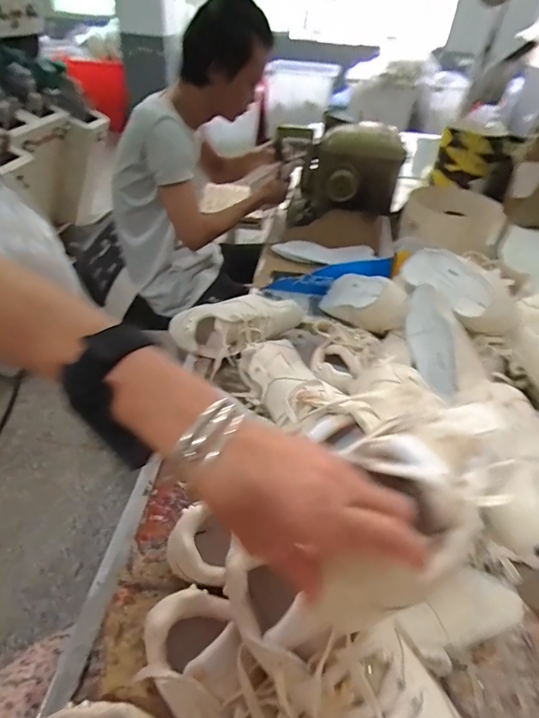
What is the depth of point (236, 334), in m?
0.78
